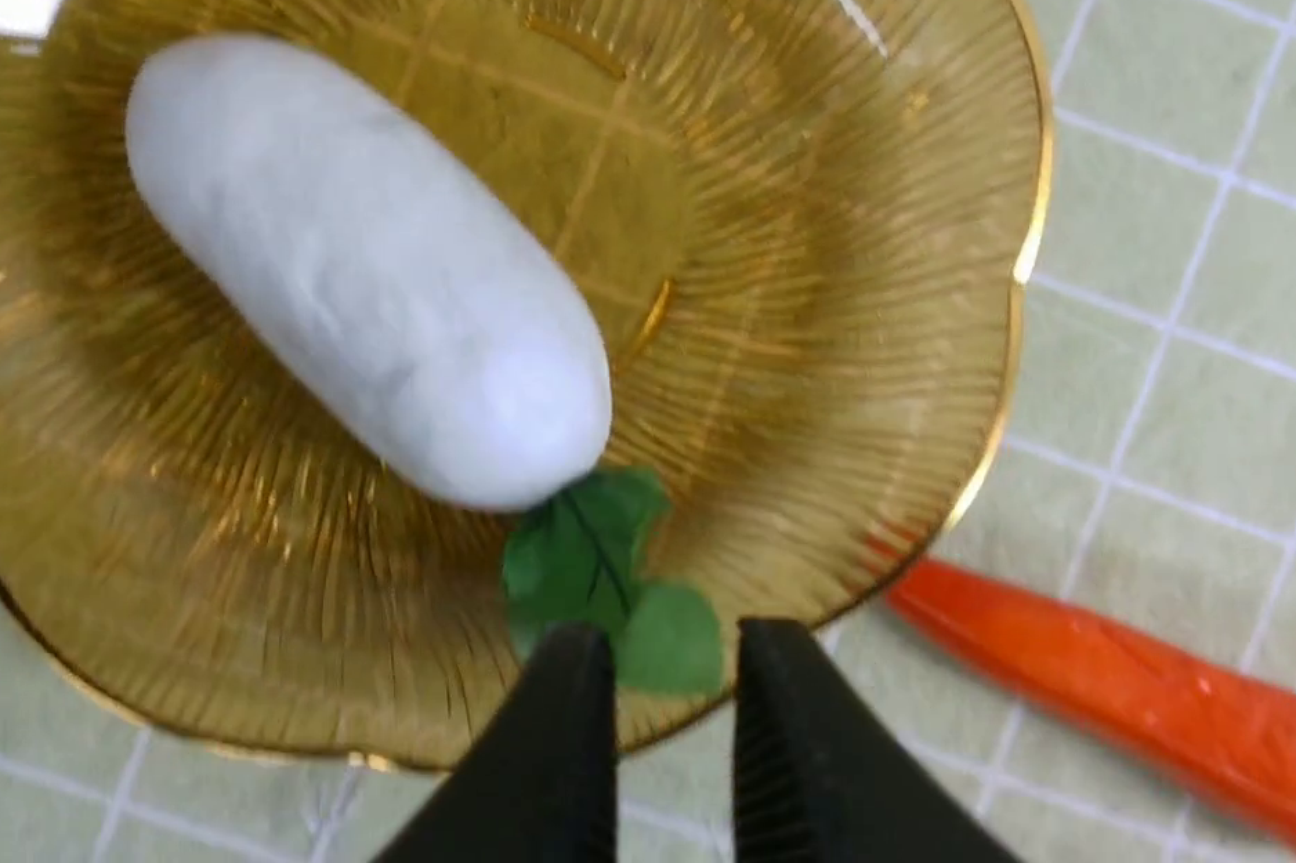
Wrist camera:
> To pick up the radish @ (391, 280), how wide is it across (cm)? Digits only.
5.6
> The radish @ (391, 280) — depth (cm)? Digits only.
24.3
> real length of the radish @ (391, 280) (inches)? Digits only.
4.8
